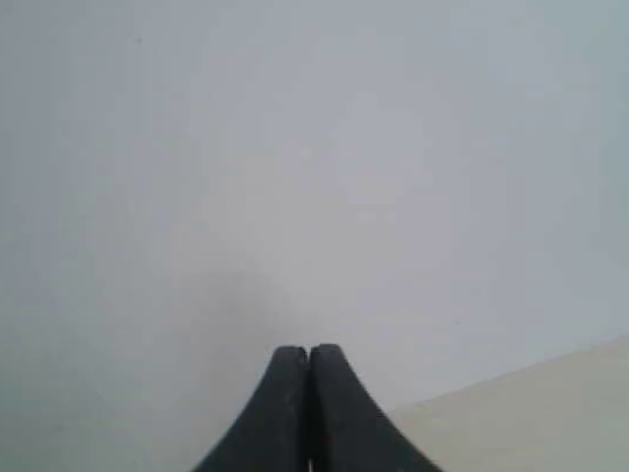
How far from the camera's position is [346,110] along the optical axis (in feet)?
2.024

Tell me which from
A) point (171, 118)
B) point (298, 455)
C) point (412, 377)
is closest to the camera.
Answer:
point (298, 455)

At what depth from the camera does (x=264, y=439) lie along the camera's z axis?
82 millimetres

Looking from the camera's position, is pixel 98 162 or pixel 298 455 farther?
pixel 98 162

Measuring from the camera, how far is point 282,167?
62.7cm

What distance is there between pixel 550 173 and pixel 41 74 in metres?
0.556

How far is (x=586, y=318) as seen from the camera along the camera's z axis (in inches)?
27.50

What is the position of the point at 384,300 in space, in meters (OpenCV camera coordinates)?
(0.082, 0.075, 0.674)

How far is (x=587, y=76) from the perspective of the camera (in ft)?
2.061

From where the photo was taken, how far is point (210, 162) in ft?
2.031

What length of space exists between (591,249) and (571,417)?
0.660 ft

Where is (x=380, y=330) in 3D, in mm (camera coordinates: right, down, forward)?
(78, 111, 682)

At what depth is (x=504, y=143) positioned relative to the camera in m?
0.640

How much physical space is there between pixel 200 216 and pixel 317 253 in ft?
0.451

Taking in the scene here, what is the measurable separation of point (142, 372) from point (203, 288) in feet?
0.415

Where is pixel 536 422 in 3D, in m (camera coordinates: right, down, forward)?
(0.224, 0.189, 0.595)

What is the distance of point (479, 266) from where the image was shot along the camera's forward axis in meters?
0.673

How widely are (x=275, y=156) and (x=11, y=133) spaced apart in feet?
0.909

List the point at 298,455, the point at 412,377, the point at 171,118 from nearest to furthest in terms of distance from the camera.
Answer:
the point at 298,455 → the point at 171,118 → the point at 412,377

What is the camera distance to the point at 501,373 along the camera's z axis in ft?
2.323

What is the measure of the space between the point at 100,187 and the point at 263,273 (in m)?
0.201

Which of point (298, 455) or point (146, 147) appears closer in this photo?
point (298, 455)
